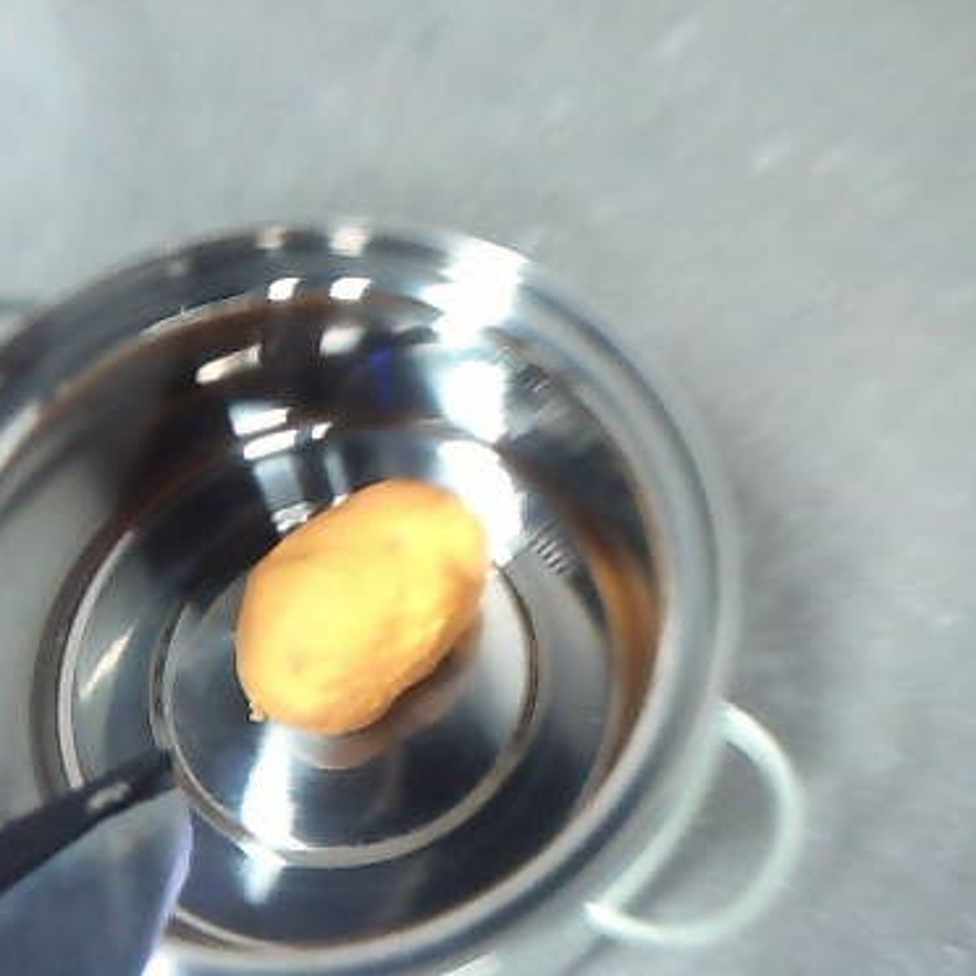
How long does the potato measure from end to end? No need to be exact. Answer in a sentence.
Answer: Based on the photo, the length of the potato is estimated at 9 centimetres.
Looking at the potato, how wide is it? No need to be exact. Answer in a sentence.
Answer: To grasp the potato, the gripper must open about 6 centimetres.
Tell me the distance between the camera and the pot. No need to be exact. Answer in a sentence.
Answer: The distance from the camera to the pot is 35 centimetres.
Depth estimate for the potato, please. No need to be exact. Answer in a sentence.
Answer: The distance between the camera and the potato comes out to 36 centimetres.
